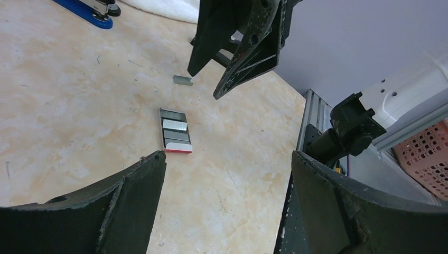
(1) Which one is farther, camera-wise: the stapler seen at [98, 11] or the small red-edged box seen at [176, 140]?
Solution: The stapler.
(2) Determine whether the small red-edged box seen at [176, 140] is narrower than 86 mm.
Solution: Yep.
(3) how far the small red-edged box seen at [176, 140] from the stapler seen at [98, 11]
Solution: 0.256 m.
